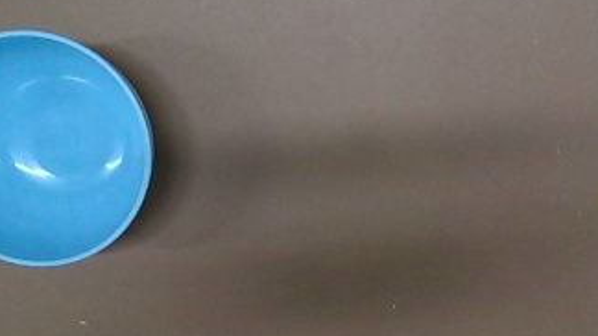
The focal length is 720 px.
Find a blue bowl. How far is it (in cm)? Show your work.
Location: (32, 137)
Endpoints: (34, 32), (34, 264)
Size in the image = 264 − 32 = 232 px
True size ≈ 13.4 cm
Depth = focal length × true size ÷ size in the image = 720 × 13.4 ÷ 232 = 41.6 cm
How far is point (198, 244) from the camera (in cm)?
45.9
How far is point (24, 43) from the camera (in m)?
0.393
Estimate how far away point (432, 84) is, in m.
0.442
